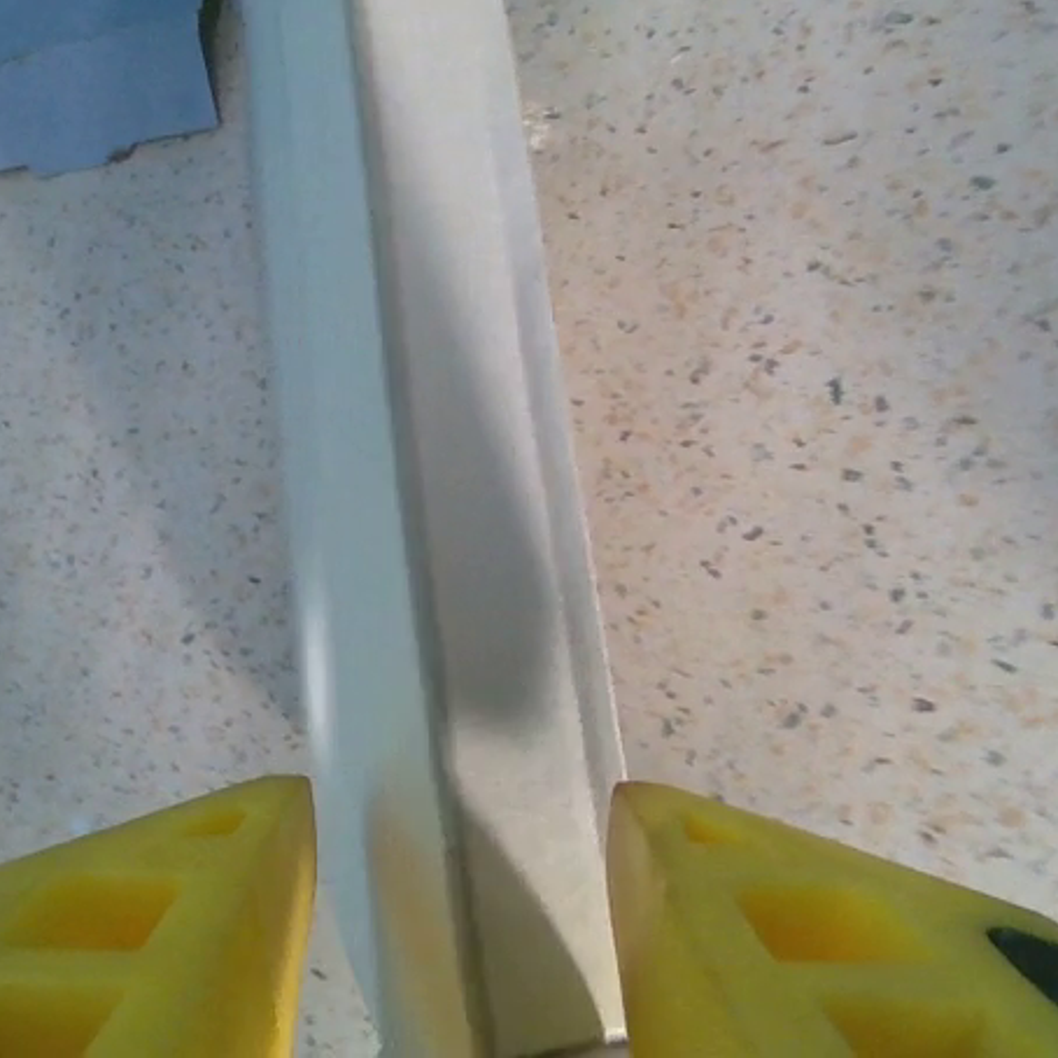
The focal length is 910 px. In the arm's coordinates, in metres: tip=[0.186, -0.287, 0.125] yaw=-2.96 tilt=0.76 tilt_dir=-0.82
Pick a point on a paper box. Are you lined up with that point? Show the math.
Paper box: at (52, 54)
Going straight down, the gripper lands at: (484, 820)
Offset right in the image ≈ -0.195 m
Offset up in the image ≈ 0.206 m
Image right, in the arm's axes = (cos(yaw), sin(yaw)) = (cos(-2.96), sin(-2.96)) = (-0.984, -0.181)
Image up, in the arm's axes = (-sin(yaw), cos(yaw)) = (0.181, -0.984)
Move = offset right × image right + offset up × image up = -0.195 × (-0.984, -0.181) + 0.206 × (0.181, -0.984) = (0.229, -0.167) m
Target = tip + move = (0.186, -0.287) + (0.229, -0.167) = (0.415, -0.454) m
Distance to move = √(0.229² + (-0.167)²) = 0.283 m
Lined up (within 0.02 m)? 0.283 ≥ 0.02, so no
